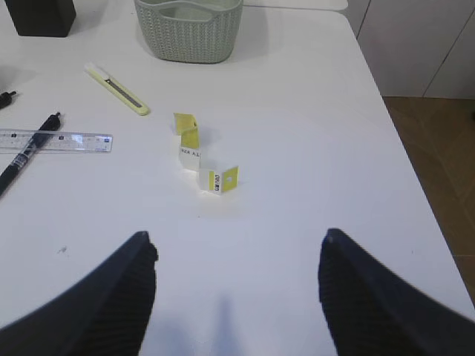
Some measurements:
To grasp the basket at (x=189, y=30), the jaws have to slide left.
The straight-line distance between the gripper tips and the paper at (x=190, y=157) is 294mm.
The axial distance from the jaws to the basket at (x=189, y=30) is 437mm.
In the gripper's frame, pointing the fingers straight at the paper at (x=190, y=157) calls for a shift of 46mm left and 89mm down.
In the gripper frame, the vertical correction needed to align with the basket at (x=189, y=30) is 32mm up.
